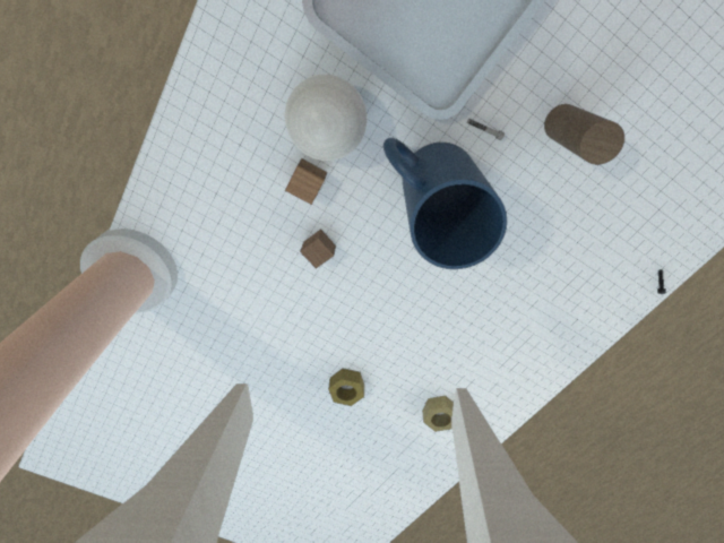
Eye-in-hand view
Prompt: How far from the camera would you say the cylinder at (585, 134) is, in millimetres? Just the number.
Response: 317

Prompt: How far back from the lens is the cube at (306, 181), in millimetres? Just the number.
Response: 396

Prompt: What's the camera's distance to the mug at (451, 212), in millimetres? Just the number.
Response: 424

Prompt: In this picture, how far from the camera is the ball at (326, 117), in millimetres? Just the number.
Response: 332

